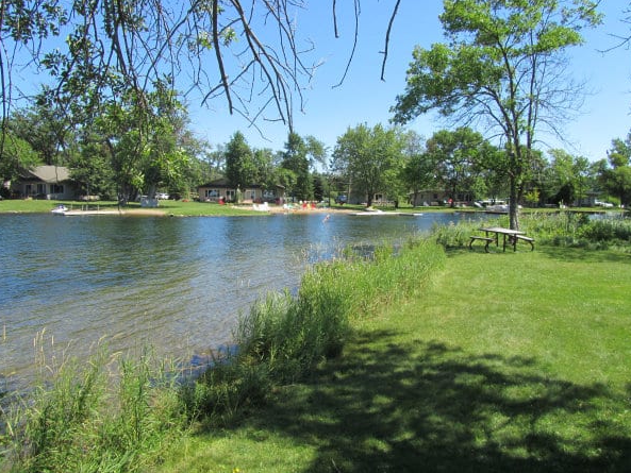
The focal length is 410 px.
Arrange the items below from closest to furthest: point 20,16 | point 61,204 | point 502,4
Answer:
point 20,16 < point 502,4 < point 61,204

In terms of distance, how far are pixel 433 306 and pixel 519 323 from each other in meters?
1.76

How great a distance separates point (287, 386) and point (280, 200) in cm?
7136

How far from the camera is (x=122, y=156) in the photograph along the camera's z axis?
12.7 feet

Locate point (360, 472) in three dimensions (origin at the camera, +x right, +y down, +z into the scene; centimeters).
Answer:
(38, 202, 353)

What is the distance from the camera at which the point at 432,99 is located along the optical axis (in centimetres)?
1725

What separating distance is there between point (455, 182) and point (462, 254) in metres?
3.38

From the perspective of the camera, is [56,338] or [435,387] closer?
[435,387]

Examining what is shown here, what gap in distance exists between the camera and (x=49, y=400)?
4.21 meters

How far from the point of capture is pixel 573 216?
910 inches

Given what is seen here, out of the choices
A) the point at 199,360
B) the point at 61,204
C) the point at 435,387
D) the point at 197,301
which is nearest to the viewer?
the point at 435,387

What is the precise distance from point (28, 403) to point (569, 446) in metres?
6.62

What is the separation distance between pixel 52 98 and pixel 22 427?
410 centimetres

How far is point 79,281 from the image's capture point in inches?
545

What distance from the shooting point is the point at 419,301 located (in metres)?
8.98

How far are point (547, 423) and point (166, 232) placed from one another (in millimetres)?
29467

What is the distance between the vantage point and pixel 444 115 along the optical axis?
17.6m

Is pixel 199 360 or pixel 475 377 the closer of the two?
pixel 475 377

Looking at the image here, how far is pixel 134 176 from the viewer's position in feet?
12.4

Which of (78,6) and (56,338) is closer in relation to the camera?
(78,6)

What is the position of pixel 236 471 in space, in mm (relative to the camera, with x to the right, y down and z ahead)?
(-698, 2087, 3650)

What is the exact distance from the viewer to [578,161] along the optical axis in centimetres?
1739

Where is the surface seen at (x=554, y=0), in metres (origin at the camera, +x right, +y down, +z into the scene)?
(9.23, -9.10, 15.94)
